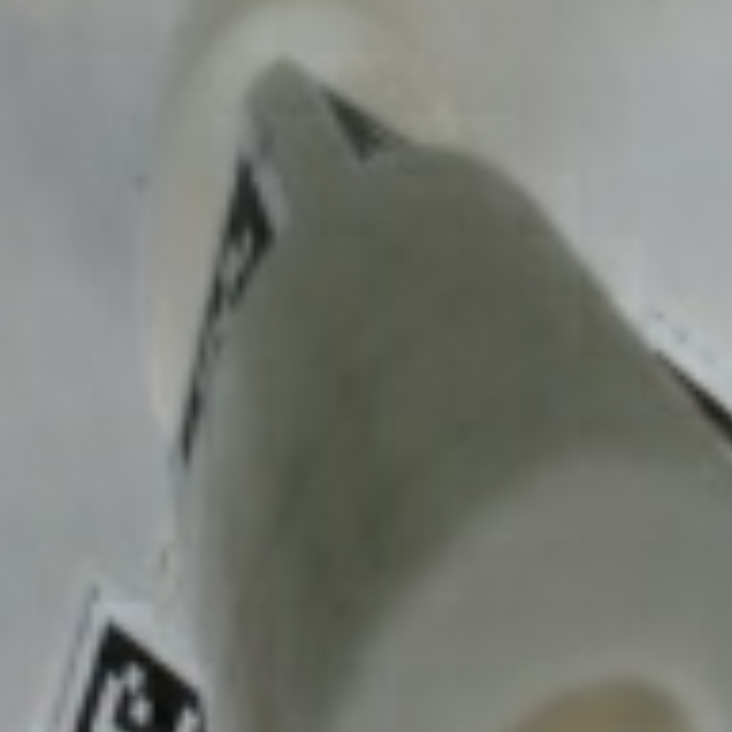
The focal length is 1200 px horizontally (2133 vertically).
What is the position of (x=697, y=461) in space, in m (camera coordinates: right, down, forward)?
(0.021, 0.003, 0.079)

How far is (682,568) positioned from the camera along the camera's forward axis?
3.09 inches

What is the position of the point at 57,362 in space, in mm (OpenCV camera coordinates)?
(-47, 0, 181)

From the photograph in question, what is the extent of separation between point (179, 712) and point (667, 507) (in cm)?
13.1

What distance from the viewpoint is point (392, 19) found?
170mm

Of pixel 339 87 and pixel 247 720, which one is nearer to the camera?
pixel 247 720

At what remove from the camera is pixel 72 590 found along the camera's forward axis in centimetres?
18.9

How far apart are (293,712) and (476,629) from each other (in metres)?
0.01

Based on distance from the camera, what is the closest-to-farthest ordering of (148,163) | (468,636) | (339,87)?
(468,636) < (339,87) < (148,163)

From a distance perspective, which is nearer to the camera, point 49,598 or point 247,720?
point 247,720

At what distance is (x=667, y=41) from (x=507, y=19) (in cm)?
2.3

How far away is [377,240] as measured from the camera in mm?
100

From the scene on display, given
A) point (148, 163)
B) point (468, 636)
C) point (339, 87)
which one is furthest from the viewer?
point (148, 163)

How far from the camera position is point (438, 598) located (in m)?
0.08

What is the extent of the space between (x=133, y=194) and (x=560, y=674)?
0.11 metres

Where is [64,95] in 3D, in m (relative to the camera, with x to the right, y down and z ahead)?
(-0.043, -0.022, 0.171)

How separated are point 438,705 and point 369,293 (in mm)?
25

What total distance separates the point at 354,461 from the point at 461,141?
0.305ft

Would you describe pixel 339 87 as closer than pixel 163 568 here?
Yes

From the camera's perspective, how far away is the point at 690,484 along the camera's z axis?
0.256 feet

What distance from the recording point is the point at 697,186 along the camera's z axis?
17.8cm

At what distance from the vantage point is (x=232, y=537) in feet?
0.32

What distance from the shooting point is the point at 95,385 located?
0.596ft
